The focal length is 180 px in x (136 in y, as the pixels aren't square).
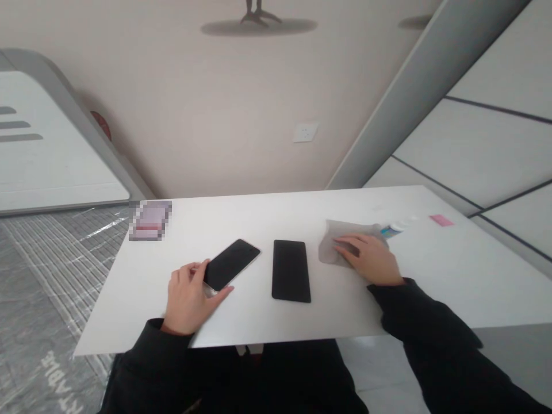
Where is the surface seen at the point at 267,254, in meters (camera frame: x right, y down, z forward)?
(-0.022, 0.144, 0.417)

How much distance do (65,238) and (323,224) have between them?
0.896m

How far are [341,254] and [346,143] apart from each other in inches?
28.26

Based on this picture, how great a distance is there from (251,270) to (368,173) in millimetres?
776

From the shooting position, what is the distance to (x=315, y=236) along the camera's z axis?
47.5cm

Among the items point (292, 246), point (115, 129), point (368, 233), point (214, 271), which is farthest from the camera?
point (115, 129)

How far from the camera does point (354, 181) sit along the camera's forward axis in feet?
3.145

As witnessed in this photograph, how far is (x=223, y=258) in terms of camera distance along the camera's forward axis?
1.286 ft

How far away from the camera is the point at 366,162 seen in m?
0.890

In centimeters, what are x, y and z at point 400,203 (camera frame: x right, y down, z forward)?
(34.4, -1.2, 60.9)

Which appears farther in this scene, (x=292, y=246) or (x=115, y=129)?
(x=115, y=129)

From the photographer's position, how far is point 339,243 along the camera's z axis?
45.4 centimetres

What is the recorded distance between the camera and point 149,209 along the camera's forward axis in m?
0.475

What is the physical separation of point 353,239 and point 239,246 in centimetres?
25.1

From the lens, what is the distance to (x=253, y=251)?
41.7 centimetres

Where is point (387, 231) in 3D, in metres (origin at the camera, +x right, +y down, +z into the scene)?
(0.242, 0.074, 0.474)

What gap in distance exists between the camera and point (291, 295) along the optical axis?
0.358 m

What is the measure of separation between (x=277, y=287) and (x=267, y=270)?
4.5 cm

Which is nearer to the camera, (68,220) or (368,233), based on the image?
(368,233)

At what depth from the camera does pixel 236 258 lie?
399mm

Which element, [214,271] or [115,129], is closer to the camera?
[214,271]

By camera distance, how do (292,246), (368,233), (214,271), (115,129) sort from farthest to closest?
(115,129), (368,233), (292,246), (214,271)

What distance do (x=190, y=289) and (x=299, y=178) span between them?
33.48 inches
